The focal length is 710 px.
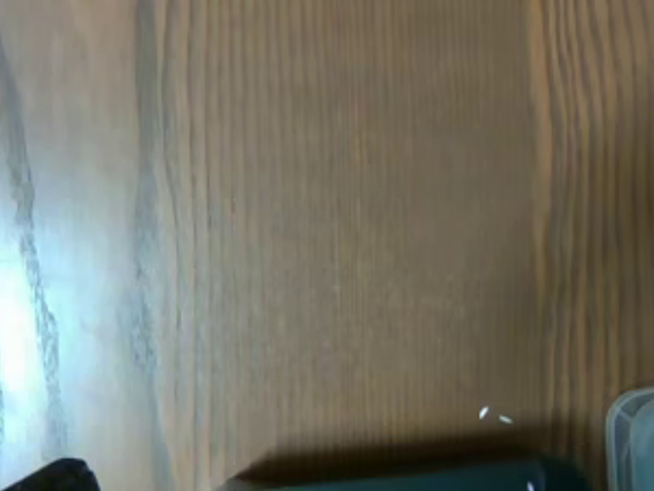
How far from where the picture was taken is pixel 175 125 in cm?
34.6

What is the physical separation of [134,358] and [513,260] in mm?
191

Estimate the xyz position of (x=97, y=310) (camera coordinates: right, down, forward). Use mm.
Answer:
(-105, 30, 343)

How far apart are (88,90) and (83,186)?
0.045 m

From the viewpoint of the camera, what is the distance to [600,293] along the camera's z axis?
36.2 cm

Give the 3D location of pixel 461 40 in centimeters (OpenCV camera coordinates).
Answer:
(6.9, -10.4, 35.5)

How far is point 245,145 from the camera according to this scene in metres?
0.347

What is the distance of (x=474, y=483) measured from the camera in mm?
349

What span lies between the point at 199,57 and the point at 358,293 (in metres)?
0.136

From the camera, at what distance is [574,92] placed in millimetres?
360

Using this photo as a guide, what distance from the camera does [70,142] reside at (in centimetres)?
34.3

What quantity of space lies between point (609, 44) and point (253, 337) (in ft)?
0.783

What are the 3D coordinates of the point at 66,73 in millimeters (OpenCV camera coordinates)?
(-118, -80, 342)

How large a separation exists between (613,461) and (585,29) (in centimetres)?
22.9

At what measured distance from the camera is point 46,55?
0.342 m

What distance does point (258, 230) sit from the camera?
348mm

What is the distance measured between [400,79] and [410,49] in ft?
0.054

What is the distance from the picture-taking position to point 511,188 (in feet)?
1.173
